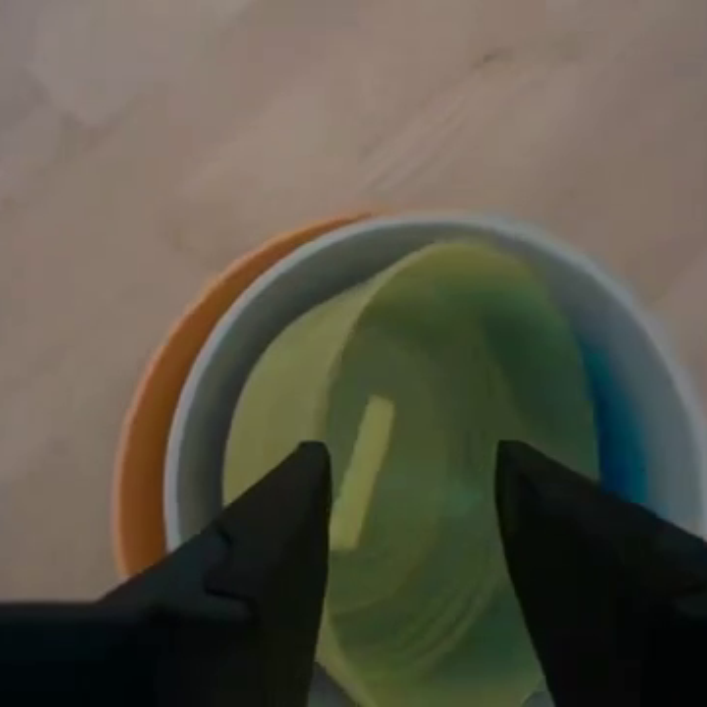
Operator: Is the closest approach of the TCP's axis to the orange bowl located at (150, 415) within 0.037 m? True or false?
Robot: false
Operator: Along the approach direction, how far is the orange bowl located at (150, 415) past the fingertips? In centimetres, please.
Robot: around 7.9 cm
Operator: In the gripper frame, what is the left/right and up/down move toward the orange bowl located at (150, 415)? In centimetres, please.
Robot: left: 7.5 cm and down: 2.7 cm
